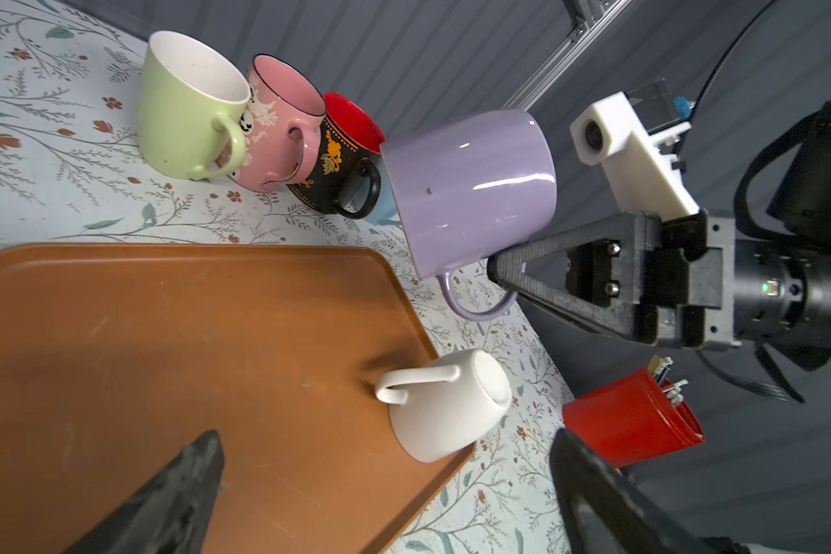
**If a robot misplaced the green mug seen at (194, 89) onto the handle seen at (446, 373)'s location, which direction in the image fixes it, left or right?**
left

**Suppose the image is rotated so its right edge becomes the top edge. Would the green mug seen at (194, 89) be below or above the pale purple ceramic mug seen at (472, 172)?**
below

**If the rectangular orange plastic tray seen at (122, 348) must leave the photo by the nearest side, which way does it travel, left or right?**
left

